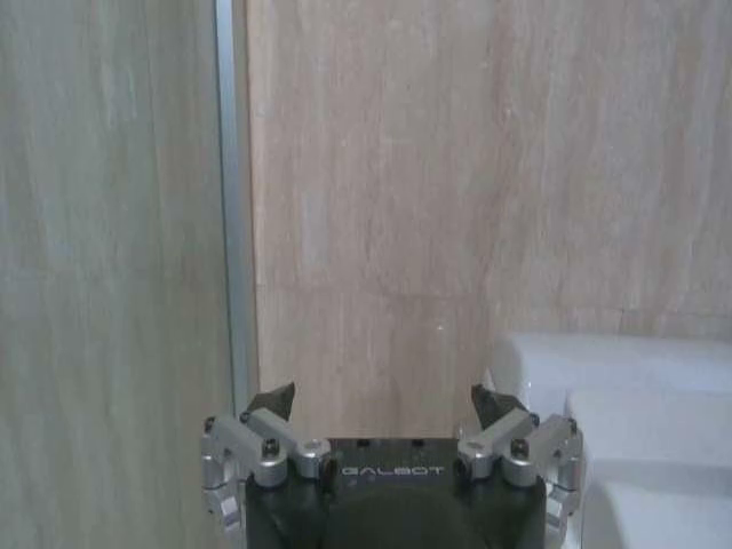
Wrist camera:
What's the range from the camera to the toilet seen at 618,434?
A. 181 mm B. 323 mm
B
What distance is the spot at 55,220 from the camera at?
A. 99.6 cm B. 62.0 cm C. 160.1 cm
B
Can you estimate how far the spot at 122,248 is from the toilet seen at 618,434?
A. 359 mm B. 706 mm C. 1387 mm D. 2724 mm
B
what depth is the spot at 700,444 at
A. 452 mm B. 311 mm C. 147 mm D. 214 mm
B
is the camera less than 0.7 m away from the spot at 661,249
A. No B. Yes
B
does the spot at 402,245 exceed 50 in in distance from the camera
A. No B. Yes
A
